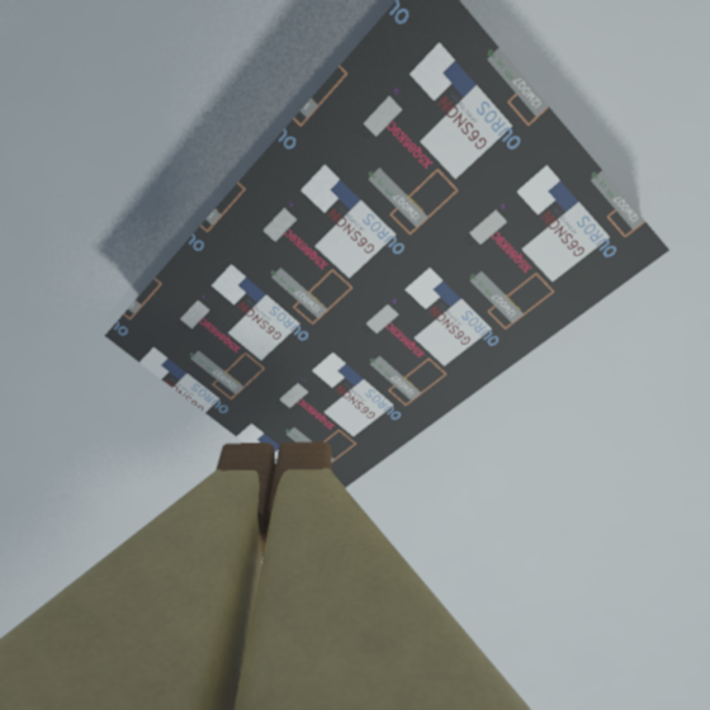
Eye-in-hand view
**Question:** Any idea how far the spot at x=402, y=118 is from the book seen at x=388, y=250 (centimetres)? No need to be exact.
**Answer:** Around 4 centimetres, point to point.

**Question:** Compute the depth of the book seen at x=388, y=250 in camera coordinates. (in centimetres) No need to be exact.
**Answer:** Somewhere near 22 centimetres.

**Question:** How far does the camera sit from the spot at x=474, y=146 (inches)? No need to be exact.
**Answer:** Maybe 8 inches.

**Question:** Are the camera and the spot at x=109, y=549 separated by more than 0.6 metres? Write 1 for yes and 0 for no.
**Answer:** 0

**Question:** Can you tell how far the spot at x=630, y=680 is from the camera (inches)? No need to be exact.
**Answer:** About 15 inches.

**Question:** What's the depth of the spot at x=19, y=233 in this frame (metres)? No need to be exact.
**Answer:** About 0.27 metres.

